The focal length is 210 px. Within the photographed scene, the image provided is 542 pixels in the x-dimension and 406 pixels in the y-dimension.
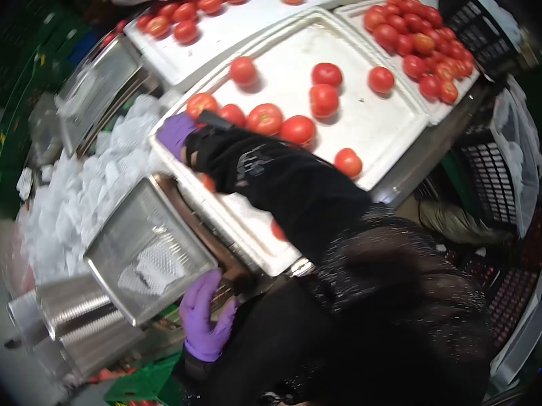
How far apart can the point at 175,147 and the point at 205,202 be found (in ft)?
0.46

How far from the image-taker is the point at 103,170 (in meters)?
0.42

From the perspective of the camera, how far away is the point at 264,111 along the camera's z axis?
39.2cm

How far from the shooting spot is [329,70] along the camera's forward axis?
0.37m

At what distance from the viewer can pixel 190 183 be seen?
0.43 m

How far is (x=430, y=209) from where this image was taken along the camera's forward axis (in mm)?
1074

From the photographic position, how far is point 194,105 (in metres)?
0.39

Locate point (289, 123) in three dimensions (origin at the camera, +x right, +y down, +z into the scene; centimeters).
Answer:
(3.8, -15.6, 38.9)

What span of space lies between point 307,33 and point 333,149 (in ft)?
1.11

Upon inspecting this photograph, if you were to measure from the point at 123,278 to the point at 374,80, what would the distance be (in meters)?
0.72

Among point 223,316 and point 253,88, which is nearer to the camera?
point 223,316

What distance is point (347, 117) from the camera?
437 mm

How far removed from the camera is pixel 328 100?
37.3 centimetres

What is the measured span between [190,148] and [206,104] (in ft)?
0.48

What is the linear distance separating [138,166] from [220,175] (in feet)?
0.95

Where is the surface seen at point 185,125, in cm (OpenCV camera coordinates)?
(-15.3, -14.0, 33.2)

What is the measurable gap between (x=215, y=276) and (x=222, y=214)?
18.7cm

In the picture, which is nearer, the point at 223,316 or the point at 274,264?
the point at 223,316

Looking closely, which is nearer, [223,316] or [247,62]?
[223,316]

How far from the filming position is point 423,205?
115.1 centimetres

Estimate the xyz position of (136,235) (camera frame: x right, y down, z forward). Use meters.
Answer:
(-0.293, 0.071, 0.382)
